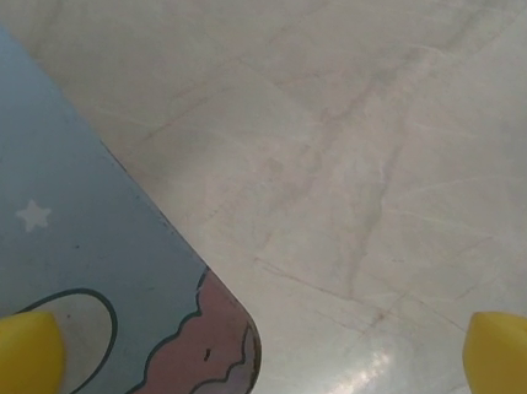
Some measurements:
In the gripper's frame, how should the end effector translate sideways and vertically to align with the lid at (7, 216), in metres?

You'd move 0.050 metres left and 0.020 metres up.

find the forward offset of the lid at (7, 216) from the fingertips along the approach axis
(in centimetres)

1.2 centimetres or so.

